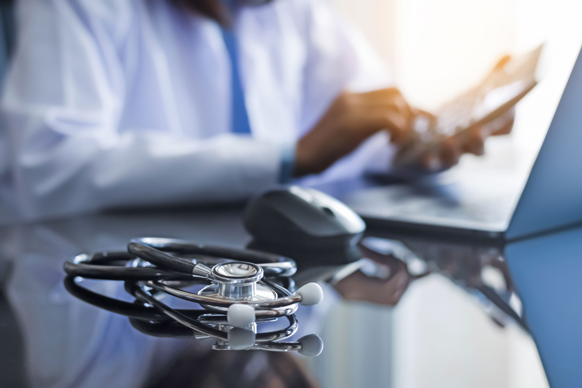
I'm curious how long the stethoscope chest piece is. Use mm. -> about 42 mm
